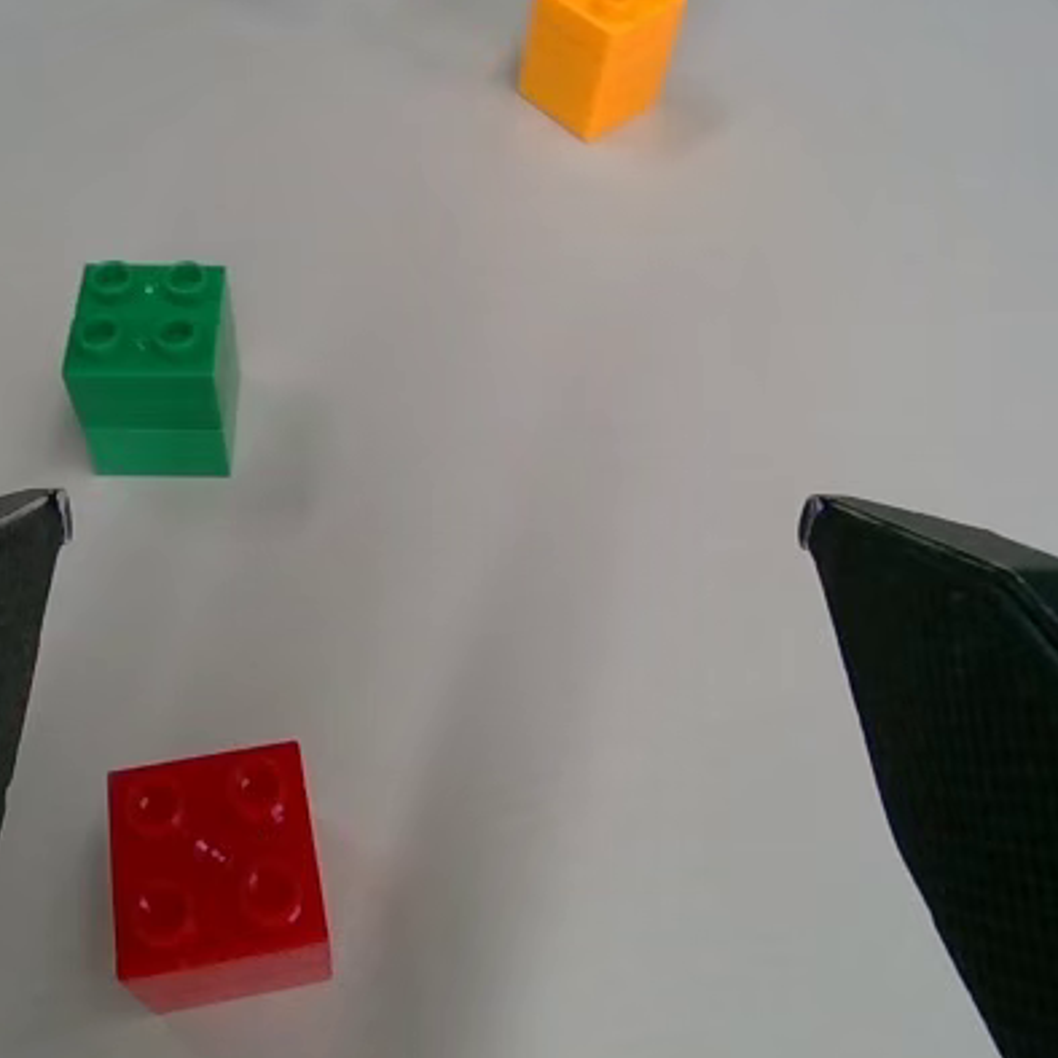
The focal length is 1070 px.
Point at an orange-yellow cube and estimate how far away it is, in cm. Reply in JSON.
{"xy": [605, 17], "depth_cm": 28.2}
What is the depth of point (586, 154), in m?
0.309
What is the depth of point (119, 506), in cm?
23.5
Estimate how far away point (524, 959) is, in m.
0.181
